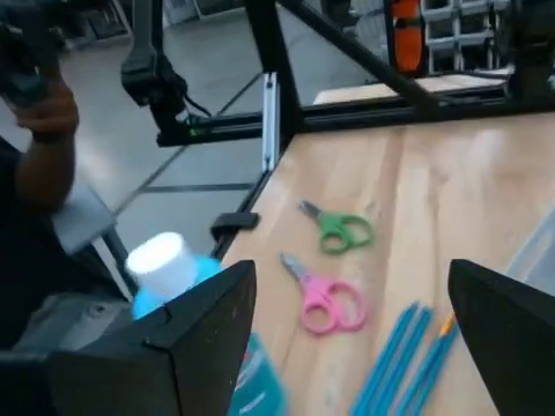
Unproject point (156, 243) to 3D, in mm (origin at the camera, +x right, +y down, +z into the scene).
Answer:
(-60, 18, 195)

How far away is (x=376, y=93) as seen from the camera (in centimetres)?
64.1

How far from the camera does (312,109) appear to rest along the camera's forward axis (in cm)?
64.3

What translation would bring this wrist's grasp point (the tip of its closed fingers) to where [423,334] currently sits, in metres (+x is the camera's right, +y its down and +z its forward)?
(0.092, 0.079, 0.173)

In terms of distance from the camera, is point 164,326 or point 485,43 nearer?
point 164,326

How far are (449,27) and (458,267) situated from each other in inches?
83.79

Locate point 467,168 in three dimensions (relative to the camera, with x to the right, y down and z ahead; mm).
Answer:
(227, -48, 428)

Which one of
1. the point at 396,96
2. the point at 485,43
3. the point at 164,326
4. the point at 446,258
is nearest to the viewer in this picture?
the point at 164,326

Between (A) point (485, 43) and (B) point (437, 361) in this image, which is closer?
(B) point (437, 361)

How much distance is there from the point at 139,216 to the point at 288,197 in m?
1.928

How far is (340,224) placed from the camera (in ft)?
1.325

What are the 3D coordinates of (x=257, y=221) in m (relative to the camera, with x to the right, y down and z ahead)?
(-0.023, 0.016, 0.459)

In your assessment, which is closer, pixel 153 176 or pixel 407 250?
pixel 407 250

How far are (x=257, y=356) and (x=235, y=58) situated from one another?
4370 millimetres

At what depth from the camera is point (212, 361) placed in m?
0.076

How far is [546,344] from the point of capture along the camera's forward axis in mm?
63

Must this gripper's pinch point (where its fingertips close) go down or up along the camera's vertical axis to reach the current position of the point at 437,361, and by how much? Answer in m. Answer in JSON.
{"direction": "down", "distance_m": 0.091}

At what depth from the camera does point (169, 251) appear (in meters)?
0.187

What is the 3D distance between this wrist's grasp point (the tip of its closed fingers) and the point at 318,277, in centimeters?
24.9

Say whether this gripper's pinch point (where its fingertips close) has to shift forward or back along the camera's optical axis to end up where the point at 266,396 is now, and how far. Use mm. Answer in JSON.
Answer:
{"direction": "forward", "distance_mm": 134}

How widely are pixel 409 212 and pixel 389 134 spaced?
0.611ft

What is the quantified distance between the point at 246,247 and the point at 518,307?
1.201 feet

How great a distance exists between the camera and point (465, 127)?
502mm

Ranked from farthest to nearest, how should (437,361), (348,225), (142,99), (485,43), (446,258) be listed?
1. (485,43)
2. (142,99)
3. (348,225)
4. (446,258)
5. (437,361)

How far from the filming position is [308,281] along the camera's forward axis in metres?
0.351

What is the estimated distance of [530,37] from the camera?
1.459 feet

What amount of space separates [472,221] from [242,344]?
0.335 meters
